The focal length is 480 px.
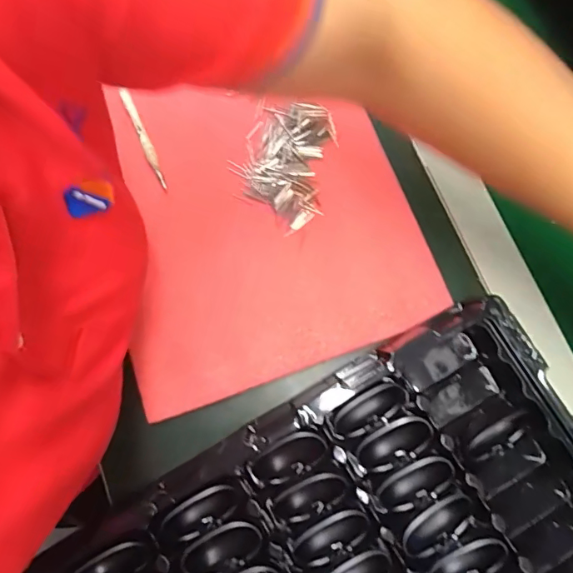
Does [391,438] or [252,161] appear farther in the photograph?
[252,161]

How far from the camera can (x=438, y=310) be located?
0.396m

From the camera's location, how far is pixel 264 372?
390 mm

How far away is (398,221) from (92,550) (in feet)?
1.125

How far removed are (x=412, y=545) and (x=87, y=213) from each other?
0.311 metres

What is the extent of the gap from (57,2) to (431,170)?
0.332 metres

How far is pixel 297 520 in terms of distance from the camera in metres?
0.354

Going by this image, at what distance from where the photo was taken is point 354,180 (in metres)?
0.425

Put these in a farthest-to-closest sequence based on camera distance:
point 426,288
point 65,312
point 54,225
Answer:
point 426,288 > point 65,312 > point 54,225

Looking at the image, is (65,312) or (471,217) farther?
(471,217)

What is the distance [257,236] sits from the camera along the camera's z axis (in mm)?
420

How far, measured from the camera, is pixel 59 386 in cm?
26.7

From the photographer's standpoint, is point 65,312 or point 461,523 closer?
point 65,312

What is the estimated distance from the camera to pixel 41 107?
0.645 ft

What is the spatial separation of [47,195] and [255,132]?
0.244 m

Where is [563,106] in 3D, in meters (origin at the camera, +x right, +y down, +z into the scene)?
(0.145, -0.094, 0.250)

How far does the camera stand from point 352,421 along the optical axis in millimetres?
367

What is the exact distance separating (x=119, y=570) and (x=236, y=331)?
0.639 feet

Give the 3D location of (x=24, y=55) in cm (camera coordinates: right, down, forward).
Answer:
(-10.2, -9.0, 18.7)

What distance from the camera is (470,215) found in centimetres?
41.6

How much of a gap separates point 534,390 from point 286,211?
240 mm

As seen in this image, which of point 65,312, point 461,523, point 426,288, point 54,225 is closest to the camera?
point 54,225

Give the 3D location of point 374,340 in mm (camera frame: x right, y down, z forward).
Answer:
(72, 44, 393)
